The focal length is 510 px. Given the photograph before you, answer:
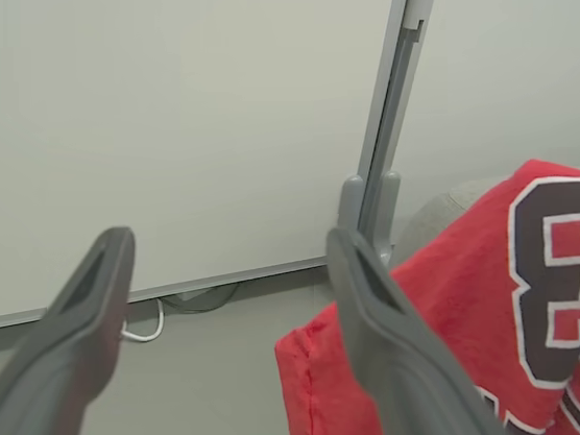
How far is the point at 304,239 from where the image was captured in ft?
2.958

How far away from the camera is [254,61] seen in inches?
27.46

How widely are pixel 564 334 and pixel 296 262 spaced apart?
0.743 metres

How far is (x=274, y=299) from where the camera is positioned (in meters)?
0.939

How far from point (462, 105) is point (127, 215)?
1.983 ft

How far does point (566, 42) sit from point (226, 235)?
27.86 inches

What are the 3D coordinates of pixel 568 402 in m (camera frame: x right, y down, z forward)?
(0.097, 0.064, 0.185)

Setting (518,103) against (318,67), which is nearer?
(318,67)

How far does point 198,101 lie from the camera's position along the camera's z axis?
2.253ft

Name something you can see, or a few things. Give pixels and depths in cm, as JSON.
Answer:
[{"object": "jersey", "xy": [555, 285], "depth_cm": 18.0}]

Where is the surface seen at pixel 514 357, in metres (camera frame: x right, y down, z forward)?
(0.079, 0.049, 0.187)

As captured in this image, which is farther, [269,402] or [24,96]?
[269,402]

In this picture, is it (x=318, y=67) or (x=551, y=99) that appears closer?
(x=318, y=67)

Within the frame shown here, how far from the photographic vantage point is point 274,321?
88.4 cm

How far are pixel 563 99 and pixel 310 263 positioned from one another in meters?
0.591

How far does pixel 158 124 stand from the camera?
0.675 meters

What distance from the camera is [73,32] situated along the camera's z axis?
57.3cm

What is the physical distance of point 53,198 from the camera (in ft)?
2.146
